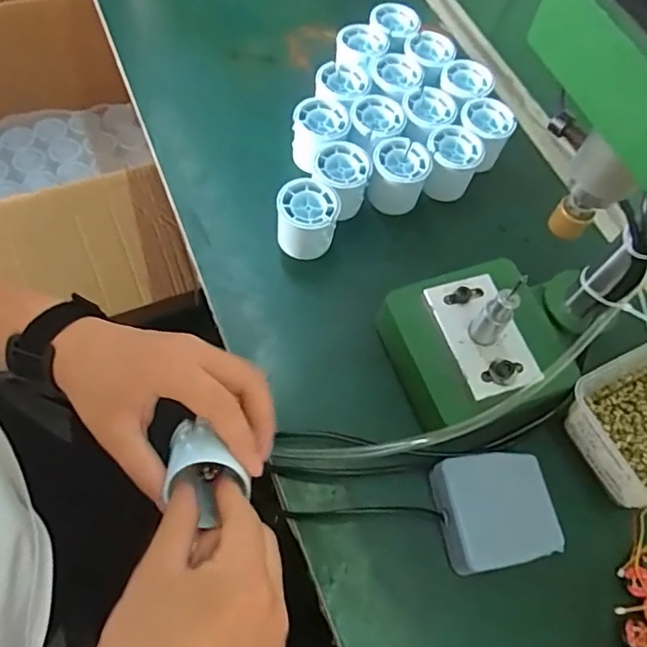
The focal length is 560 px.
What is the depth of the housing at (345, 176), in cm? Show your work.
Edge pixels: (340, 140), (340, 221)
Real span ≈ 7.7 cm
Apparent span = 221 - 140 = 81 px
Depth = focal length × real span / apparent span = 560 × 7.7 / 81 = 53.2 cm
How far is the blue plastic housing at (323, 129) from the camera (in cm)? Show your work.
Edge pixels: (311, 97), (311, 173)
Real span ≈ 7.6 cm
Apparent span = 173 - 97 = 76 px
Depth = focal length × real span / apparent span = 560 × 7.6 / 76 = 56.0 cm
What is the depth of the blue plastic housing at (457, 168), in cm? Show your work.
Edge pixels: (453, 125), (453, 201)
Real span ≈ 7.6 cm
Apparent span = 201 - 125 = 76 px
Depth = focal length × real span / apparent span = 560 × 7.6 / 76 = 56.0 cm
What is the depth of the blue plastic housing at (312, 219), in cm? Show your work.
Edge pixels: (308, 177), (308, 260)
Real span ≈ 7.6 cm
Apparent span = 260 - 177 = 83 px
Depth = focal length × real span / apparent span = 560 × 7.6 / 83 = 51.3 cm
